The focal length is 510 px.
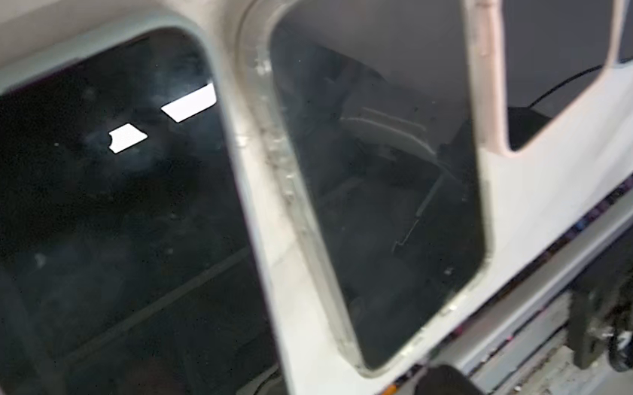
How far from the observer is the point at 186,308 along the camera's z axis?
140 millimetres

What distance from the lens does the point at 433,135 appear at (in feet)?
0.583

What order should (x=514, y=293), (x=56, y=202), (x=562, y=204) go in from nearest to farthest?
(x=56, y=202)
(x=562, y=204)
(x=514, y=293)

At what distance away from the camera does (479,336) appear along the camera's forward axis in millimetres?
295

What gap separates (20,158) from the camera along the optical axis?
0.310ft

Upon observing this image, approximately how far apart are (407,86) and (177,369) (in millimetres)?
102

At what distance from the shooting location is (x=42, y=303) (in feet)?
0.366

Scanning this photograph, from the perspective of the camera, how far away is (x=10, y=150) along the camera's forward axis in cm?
9.2

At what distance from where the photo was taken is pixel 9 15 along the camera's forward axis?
3.45 inches

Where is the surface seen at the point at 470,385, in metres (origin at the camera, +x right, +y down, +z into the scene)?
(0.025, 0.029, 0.101)

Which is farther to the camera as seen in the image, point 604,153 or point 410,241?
point 604,153

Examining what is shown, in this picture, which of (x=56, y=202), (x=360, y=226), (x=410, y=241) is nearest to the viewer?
(x=56, y=202)

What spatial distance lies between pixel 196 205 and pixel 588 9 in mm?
166

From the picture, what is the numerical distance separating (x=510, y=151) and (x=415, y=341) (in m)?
0.080

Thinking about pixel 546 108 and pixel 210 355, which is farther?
pixel 546 108

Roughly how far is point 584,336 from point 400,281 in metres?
0.196

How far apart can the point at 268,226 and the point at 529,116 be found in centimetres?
11.1

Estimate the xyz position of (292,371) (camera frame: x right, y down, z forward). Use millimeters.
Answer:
(-11, 58, 201)

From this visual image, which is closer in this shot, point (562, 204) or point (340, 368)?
point (340, 368)

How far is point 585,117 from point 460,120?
0.109 m

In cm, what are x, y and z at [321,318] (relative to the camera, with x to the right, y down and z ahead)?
(-0.1, 4.0, 19.9)

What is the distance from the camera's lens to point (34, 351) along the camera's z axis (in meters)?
0.116

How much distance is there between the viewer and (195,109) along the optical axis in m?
0.115
